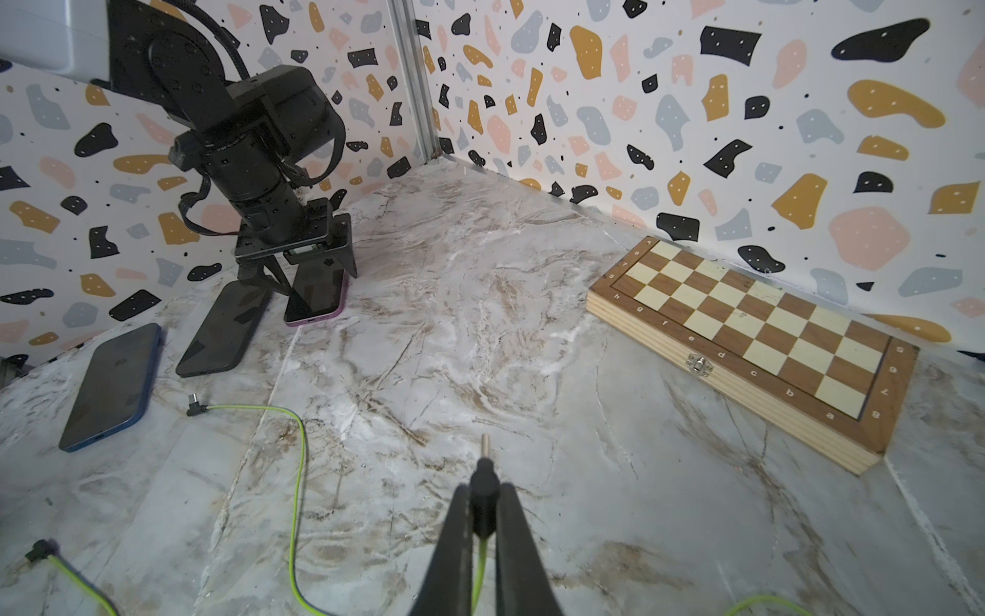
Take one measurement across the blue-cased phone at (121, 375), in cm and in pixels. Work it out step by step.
Actual size ≈ 14.6 cm
Edges: (96, 441), (141, 326)
Size in the image = √((141 - 96)² + (441 - 326)²) = 123 px
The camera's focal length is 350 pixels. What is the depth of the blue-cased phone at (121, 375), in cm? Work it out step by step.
Distance from the camera = focal length × actual size / size in the image = 350 × 14.6 / 123 = 41.5 cm
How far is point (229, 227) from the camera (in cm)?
58.2
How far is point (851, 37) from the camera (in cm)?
28.4
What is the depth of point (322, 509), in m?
0.28
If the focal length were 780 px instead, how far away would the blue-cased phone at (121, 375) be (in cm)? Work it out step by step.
Distance from the camera = focal length × actual size / size in the image = 780 × 14.6 / 123 = 92.6 cm
